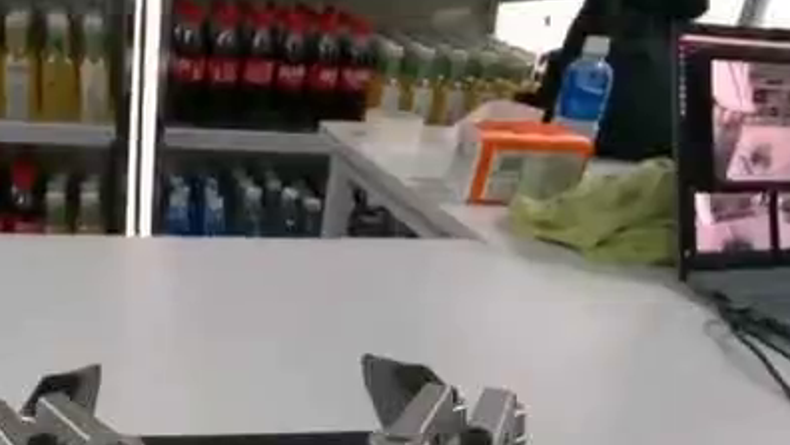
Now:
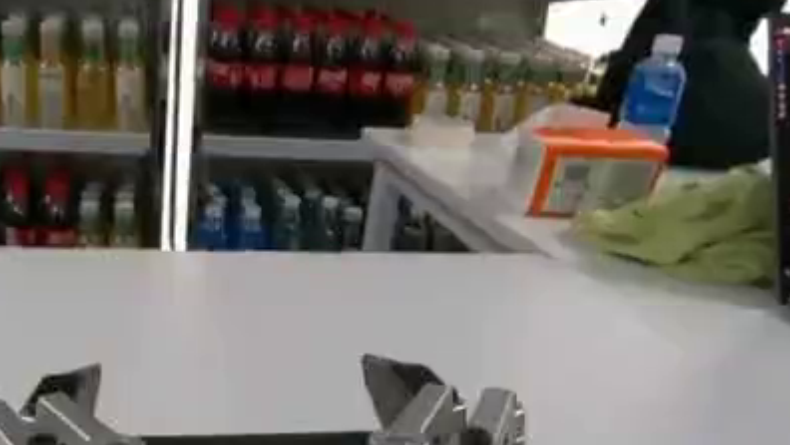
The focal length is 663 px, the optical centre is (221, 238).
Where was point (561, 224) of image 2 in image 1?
[497, 211]
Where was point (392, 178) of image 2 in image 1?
[347, 170]
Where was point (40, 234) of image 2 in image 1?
[7, 224]
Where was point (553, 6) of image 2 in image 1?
[503, 7]
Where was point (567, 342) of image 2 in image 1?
[490, 316]
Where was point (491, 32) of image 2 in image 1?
[444, 31]
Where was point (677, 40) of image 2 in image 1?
[605, 42]
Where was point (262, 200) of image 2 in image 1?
[224, 190]
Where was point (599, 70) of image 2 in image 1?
[542, 68]
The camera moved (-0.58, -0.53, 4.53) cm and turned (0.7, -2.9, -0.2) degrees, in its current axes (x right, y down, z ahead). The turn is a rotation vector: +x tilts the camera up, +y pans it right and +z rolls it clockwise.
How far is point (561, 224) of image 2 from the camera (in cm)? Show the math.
Match in image 1: (497, 211)
Lens distortion: small
Without the rotation = (497, 211) rotated by (-0.7, 2.9, 0.2) degrees = (537, 220)
Disparity in x = 537 - 561 = -24 px
Pixels from centre = 537 - 221 = 316 px
Depth = (focal length × move right - pixels from centre × move ahead) / disparity = (663 × (-0.58) - 316 × 4.53) / (-24) = (-384.54 - 1431.48) / (-24) = -1816.02 / (-24) = 75.7 cm
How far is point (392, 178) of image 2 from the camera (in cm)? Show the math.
Match in image 1: (347, 170)
Lens distortion: small
Without the rotation = (347, 170) rotated by (-0.7, 2.9, 0.2) degrees = (382, 178)
Disparity in x = 382 - 392 = -10 px
Pixels from centre = 382 - 221 = 161 px
Depth = (focal length × move right - pixels from centre × move ahead) / disparity = (663 × (-0.58) - 161 × 4.53) / (-10) = (-384.54 - 729.33) / (-10) = -1113.87 / (-10) = 111.4 cm
